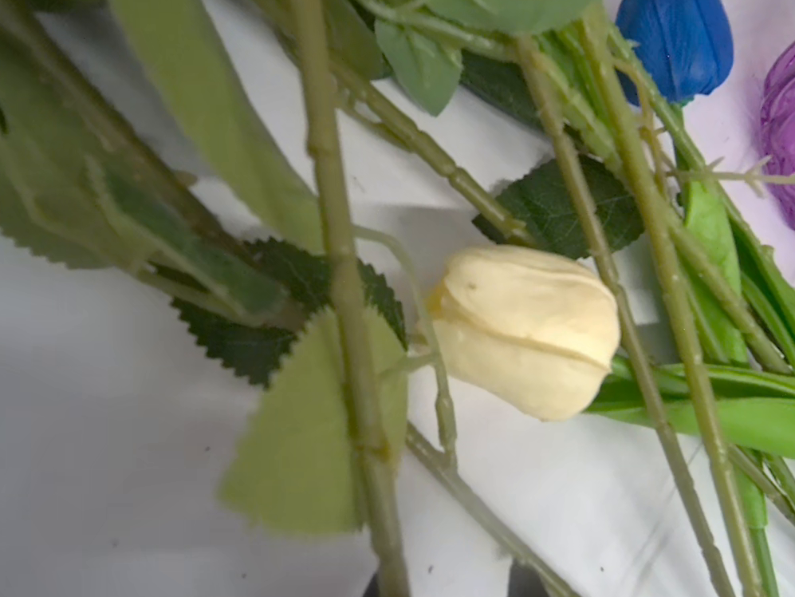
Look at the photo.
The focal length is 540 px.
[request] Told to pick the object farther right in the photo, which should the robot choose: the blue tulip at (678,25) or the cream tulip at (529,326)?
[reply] The blue tulip.
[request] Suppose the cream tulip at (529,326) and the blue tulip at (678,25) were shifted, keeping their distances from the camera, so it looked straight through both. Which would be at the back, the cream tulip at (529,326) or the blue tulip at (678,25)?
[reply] The blue tulip.
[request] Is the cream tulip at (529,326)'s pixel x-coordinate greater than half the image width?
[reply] Yes.
